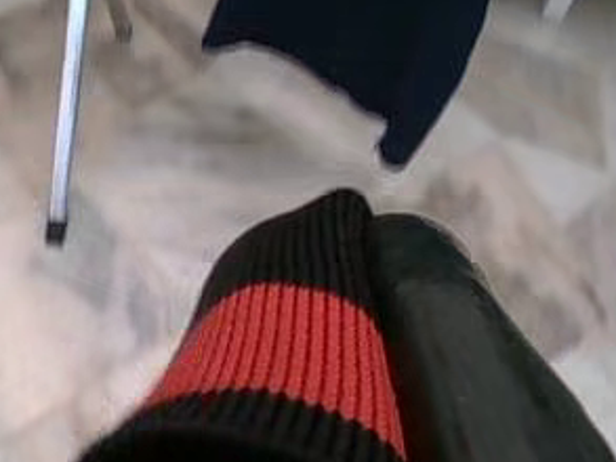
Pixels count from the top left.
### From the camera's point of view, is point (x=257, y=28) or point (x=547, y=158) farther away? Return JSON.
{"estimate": "point (x=547, y=158)"}

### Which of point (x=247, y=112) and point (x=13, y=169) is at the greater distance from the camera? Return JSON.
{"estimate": "point (x=247, y=112)"}

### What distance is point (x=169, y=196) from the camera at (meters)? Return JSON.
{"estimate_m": 1.093}

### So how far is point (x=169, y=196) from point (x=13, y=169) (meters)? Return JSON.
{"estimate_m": 0.203}

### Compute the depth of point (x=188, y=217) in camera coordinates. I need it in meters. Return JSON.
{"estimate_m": 1.077}

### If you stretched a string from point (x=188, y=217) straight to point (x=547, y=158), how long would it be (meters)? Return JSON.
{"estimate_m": 0.560}

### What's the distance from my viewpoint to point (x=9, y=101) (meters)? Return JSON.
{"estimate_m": 1.147}

